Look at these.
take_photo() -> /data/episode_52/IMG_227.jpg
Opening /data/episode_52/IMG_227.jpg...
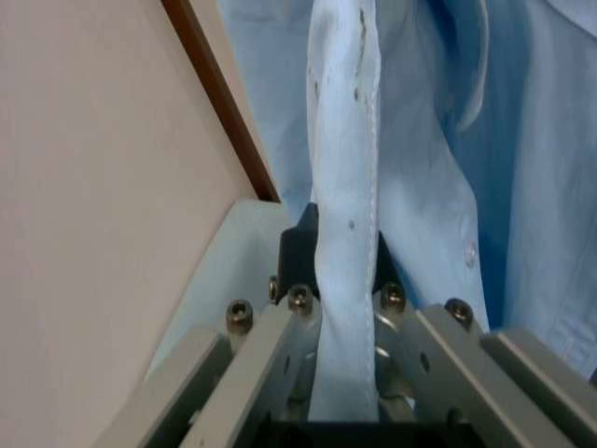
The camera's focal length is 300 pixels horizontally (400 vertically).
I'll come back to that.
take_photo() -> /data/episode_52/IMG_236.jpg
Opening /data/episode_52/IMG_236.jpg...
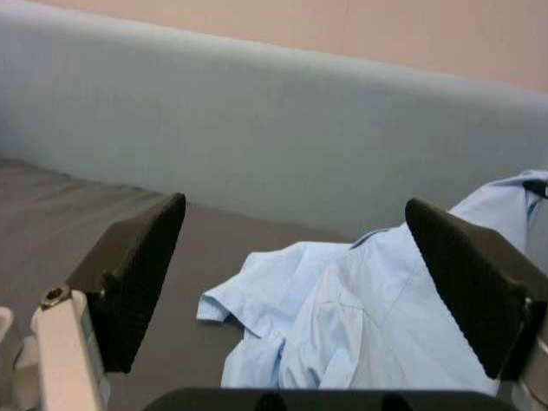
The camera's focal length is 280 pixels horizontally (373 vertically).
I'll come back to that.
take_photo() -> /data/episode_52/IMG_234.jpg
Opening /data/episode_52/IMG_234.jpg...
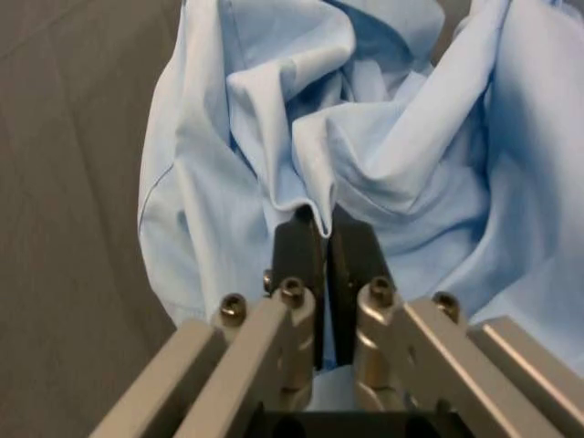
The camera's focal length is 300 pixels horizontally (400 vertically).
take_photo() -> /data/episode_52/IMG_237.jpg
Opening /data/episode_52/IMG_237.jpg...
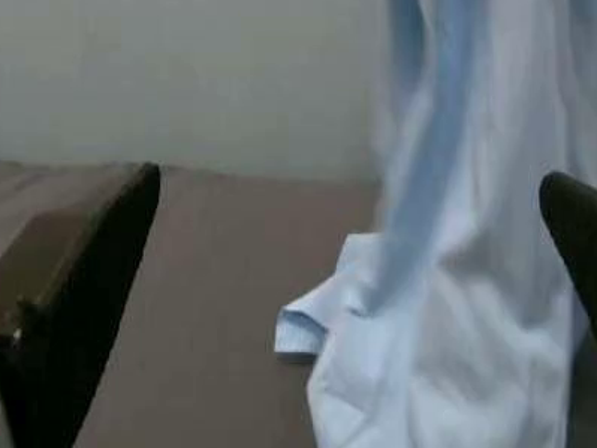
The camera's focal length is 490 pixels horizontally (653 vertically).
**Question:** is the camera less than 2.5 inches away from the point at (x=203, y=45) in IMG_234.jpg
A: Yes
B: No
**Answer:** B

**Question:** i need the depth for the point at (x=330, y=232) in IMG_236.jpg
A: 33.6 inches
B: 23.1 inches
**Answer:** A

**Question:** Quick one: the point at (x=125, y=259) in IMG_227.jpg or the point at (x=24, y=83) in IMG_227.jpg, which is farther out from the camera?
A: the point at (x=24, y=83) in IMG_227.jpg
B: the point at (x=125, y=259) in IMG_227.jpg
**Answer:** B

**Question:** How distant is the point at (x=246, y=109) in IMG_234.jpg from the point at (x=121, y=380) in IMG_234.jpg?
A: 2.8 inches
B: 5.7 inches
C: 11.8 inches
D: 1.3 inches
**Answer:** B

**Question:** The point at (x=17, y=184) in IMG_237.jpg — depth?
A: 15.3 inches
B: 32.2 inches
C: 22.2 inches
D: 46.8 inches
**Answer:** B

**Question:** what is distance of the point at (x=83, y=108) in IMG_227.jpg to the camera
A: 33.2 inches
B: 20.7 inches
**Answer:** B

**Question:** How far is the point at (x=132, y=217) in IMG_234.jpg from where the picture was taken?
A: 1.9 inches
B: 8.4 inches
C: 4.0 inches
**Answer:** B

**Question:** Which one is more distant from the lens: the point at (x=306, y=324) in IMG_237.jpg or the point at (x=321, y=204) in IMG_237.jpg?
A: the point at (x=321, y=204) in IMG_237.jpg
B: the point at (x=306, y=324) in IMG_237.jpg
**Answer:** A

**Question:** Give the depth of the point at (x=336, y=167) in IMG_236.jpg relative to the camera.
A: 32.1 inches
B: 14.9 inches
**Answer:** A

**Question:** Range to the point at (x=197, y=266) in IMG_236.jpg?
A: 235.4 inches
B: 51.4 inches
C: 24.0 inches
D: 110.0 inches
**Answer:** C

